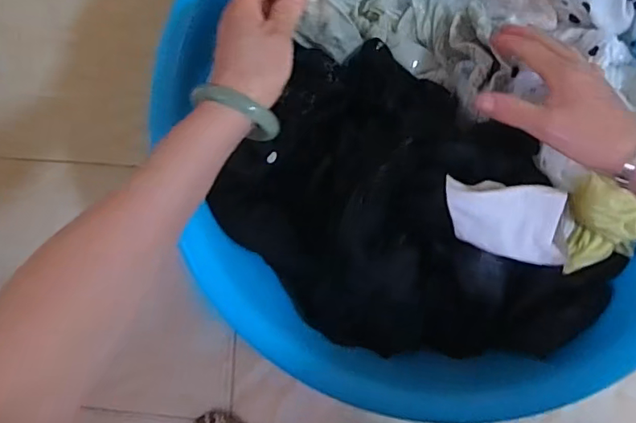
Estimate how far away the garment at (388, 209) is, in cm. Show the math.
Endpoints: (272, 110), (599, 316)
Real size ≈ 34.2 cm
Apparent size = √((599 − 272)² + (316 − 110)²) = 386 px
Focal length ≈ 520 px
Distance from the camera = focal length × real size / apparent size = 520 × 34.2 / 386 = 46.1 cm
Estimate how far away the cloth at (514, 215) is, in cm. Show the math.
Endpoints: (450, 216), (568, 227)
Real size ≈ 9.3 cm
Apparent size = √((568 − 450)² + (227 − 216)²) = 119 px
Distance from the camera = focal length × real size / apparent size = 520 × 9.3 / 119 = 40.6 cm
